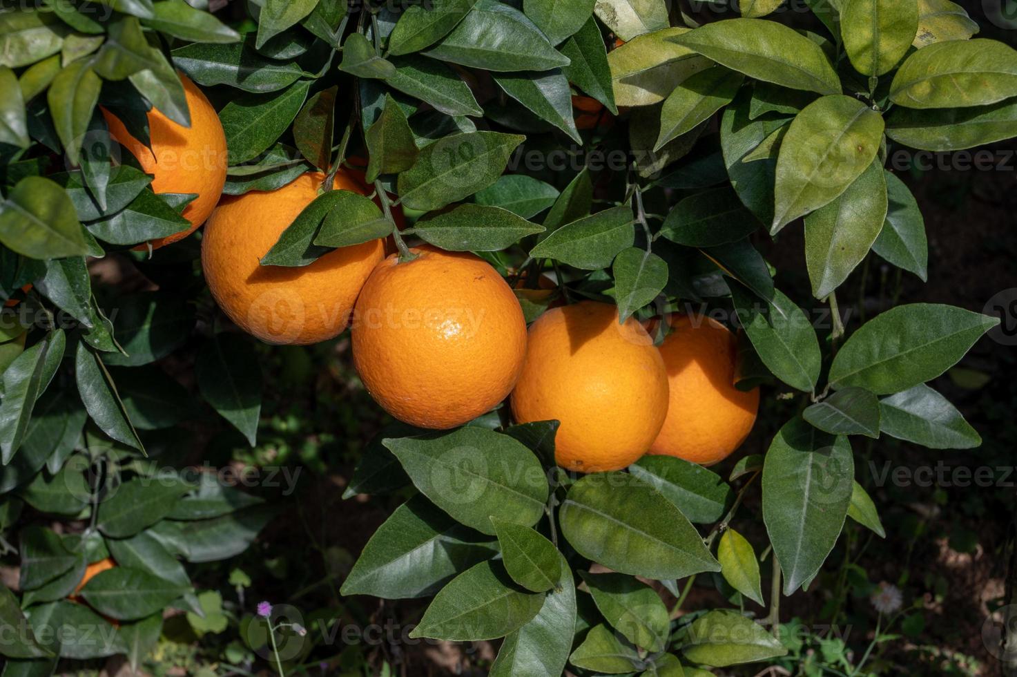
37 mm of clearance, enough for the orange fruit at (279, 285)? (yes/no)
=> no
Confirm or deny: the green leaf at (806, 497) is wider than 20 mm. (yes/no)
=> yes
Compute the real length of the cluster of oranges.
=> approx. 302 mm
